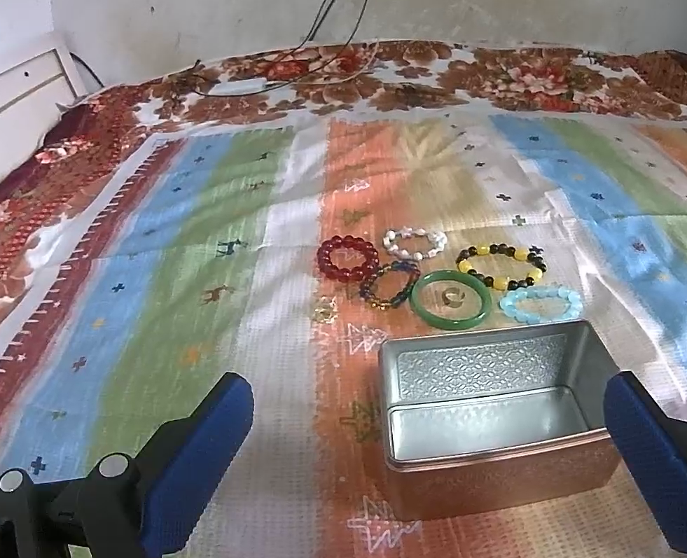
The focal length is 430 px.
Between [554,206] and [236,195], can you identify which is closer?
[554,206]

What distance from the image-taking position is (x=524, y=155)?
624mm

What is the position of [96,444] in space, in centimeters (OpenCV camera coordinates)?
(-20.2, 13.0, 28.4)

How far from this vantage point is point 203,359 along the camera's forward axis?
351mm

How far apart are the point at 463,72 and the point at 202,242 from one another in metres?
0.782

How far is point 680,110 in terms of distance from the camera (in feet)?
2.663

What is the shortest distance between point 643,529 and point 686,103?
1.171 metres

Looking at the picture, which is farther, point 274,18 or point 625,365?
point 274,18

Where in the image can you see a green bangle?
(451, 307)

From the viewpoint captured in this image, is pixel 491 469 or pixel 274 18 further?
pixel 274 18

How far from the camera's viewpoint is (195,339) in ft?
1.225

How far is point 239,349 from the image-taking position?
0.359m

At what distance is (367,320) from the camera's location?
38.2 centimetres

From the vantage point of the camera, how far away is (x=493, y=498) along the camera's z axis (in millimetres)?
213

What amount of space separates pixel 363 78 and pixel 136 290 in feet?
2.499

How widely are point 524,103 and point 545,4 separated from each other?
1.505ft

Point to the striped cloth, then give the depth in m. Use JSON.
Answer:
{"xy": [197, 244], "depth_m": 0.499}

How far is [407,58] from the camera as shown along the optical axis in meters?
0.995

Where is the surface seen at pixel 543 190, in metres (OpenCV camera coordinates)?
(0.265, -0.119, 0.523)
